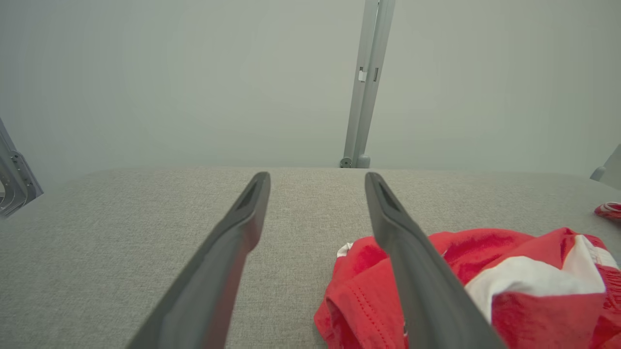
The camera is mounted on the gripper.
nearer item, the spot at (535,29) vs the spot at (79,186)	spot at (79,186)
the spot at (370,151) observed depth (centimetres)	74.9
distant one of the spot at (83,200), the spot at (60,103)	spot at (60,103)
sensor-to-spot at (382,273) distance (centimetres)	15.0
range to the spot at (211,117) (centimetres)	64.5
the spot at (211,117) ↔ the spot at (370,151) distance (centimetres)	47.8
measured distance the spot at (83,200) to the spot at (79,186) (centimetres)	5.7
